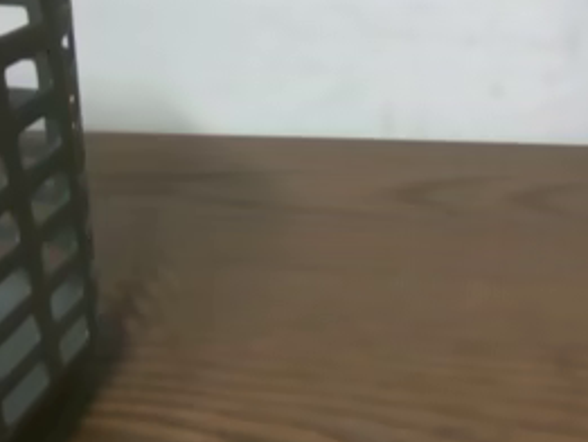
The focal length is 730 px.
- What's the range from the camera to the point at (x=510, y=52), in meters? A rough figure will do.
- 0.56 m from the camera.
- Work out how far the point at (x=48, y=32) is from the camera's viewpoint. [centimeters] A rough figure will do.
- 26 cm, roughly.
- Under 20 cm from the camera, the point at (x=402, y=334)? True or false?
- false
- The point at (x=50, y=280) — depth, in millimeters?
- Its depth is about 288 mm.
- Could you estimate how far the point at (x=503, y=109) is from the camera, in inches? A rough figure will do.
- Looks like 23 in.
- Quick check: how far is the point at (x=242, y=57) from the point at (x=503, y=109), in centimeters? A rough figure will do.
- Estimated: 22 cm.
